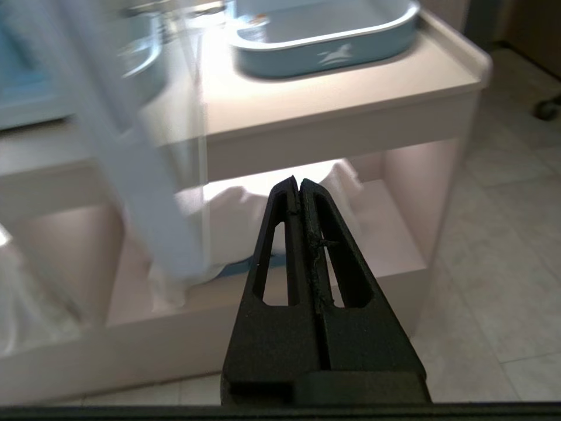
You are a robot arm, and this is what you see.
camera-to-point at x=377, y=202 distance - 110.2 centimeters
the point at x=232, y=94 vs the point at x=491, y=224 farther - The point at x=491, y=224
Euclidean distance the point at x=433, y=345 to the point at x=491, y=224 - 57.2 centimeters
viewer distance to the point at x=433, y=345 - 120.0 centimeters
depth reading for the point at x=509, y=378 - 111.6 centimeters
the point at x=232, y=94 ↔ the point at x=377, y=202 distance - 60.5 centimeters
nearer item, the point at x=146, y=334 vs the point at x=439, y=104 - The point at x=439, y=104
